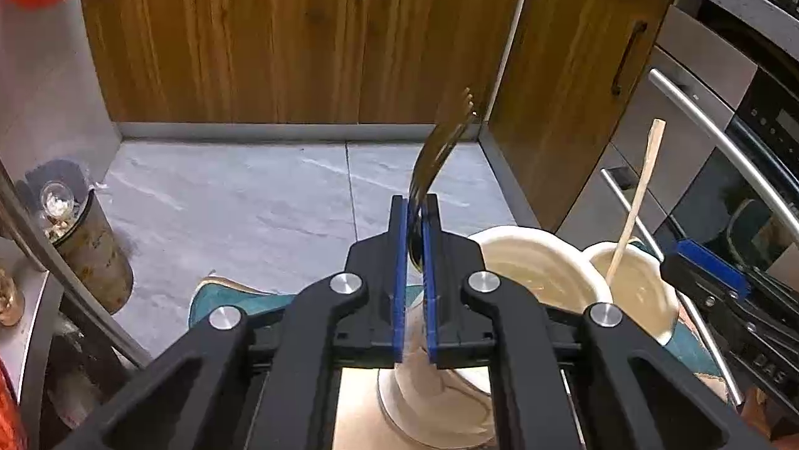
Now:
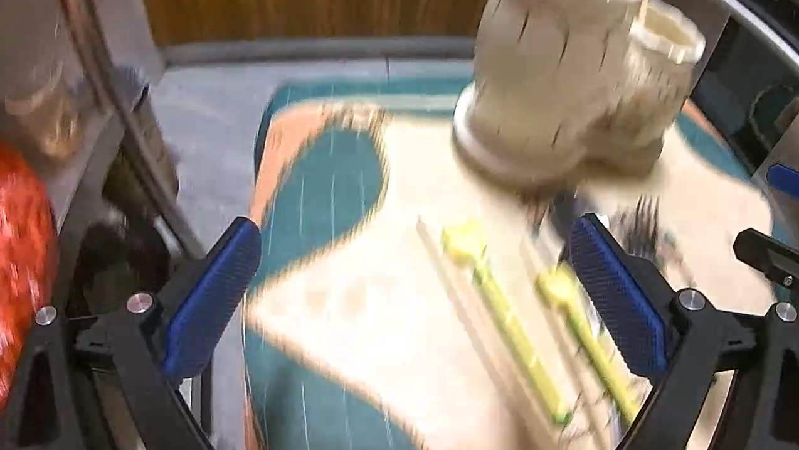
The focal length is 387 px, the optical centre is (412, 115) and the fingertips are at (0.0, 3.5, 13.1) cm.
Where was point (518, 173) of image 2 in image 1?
[441, 448]
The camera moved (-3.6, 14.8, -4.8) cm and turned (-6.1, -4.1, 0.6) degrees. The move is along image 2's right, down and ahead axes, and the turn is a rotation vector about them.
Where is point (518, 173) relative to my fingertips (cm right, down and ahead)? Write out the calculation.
In image 1: (441, 448)
Lens distortion: too large to triangulate
Depth ≈ 24.4 cm
Right of the camera ≈ 6.9 cm
Down from the camera ≈ 3.8 cm
From the fingertips = (right, down, depth) - fingertips = (6.9, 3.8, 24.4) - (0.0, 3.5, 13.1) = (6.9, 0.3, 11.3) cm
Between the fingers? no
